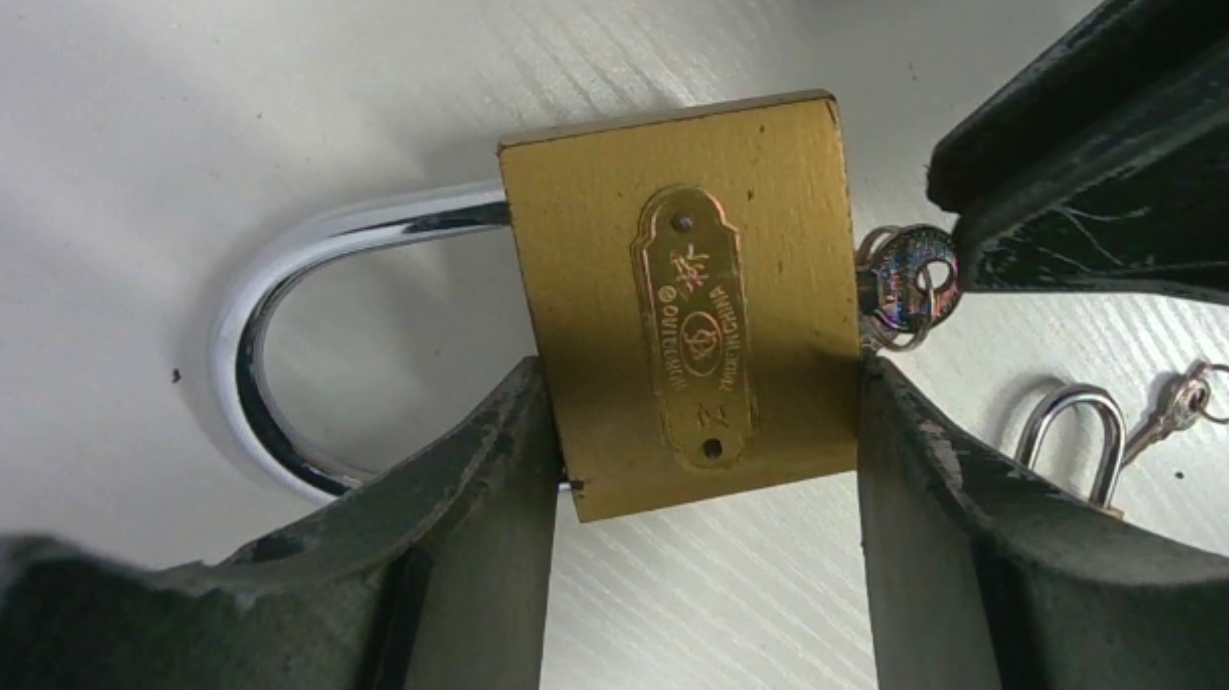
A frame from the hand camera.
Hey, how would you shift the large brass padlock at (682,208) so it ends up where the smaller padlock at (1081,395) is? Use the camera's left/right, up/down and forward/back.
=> right 8.9 cm; down 3.8 cm; forward 7.5 cm
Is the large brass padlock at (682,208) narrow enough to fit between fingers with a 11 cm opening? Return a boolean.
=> true
